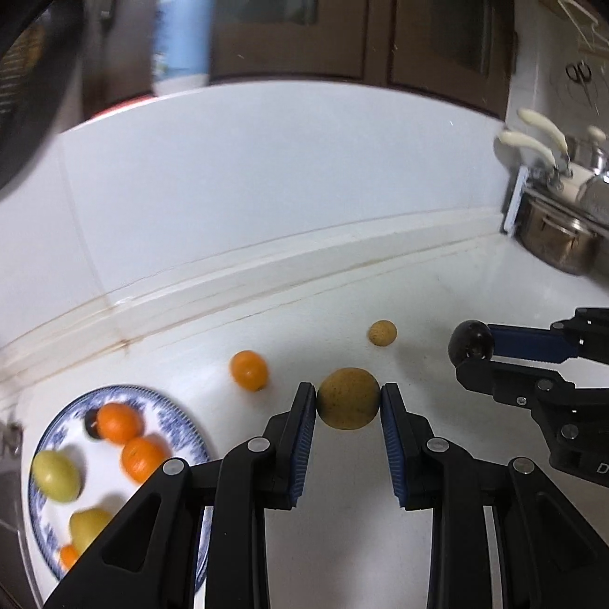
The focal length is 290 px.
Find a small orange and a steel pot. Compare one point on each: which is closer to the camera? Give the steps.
Small orange: at (248, 368), depth ≈ 22.5 cm
Steel pot: at (557, 237), depth ≈ 42.6 cm
Comparison: 22.5 < 42.6
Closer: small orange
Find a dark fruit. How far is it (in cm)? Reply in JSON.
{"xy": [471, 341], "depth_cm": 14.6}
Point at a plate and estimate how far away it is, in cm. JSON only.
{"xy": [185, 445], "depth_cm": 18.0}
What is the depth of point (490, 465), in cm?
6.9
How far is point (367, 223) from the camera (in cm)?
37.8
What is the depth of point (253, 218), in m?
0.289
